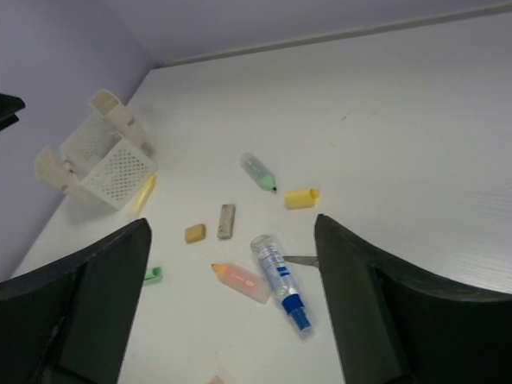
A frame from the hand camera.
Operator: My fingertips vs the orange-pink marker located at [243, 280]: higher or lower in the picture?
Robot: higher
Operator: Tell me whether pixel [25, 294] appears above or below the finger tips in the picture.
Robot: below
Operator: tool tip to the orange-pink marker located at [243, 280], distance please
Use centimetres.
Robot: 31.7
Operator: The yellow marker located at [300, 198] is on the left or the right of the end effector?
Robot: right
